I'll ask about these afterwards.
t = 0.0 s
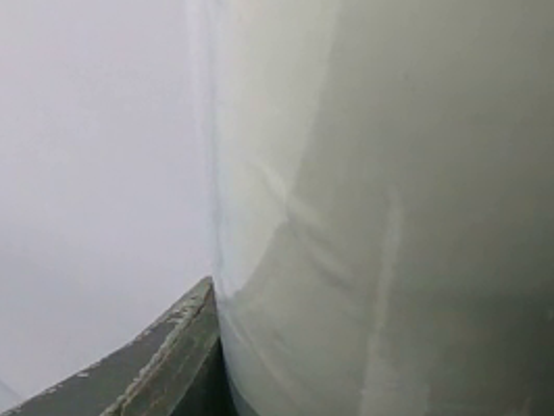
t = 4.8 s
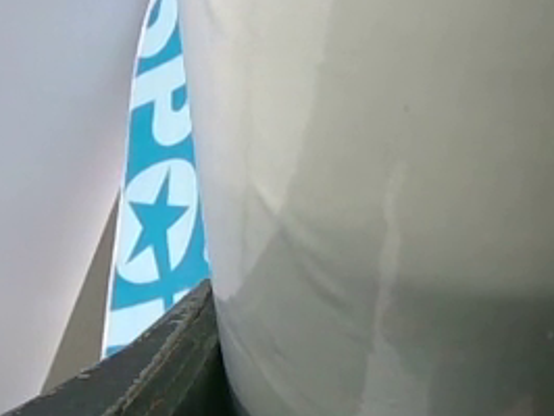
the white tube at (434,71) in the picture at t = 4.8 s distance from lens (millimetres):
59
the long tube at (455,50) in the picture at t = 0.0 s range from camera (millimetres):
57
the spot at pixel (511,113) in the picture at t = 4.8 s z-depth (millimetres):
59
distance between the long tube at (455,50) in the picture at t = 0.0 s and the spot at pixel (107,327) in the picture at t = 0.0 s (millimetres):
749
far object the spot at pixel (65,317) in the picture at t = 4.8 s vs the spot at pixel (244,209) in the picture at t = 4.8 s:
spot at pixel (65,317) in the picture at t = 4.8 s
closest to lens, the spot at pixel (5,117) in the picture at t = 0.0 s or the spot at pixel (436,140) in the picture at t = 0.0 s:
spot at pixel (436,140) in the picture at t = 0.0 s
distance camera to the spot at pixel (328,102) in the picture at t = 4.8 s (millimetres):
64
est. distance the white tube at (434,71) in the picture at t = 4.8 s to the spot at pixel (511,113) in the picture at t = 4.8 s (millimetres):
7
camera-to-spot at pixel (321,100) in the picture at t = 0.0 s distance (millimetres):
65
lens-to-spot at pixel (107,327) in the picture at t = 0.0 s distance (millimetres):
779
